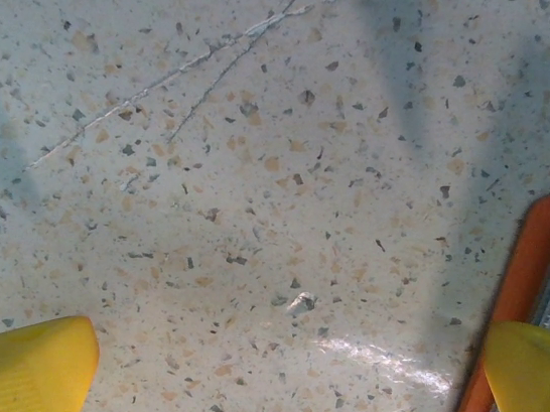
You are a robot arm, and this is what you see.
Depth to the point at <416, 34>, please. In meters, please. 0.089
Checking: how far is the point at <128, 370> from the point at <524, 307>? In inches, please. 4.2
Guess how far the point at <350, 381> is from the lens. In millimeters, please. 108
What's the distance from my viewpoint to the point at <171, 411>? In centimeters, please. 11.1
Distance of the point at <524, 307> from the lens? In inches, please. 4.0
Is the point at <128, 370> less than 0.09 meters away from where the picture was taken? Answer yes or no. no
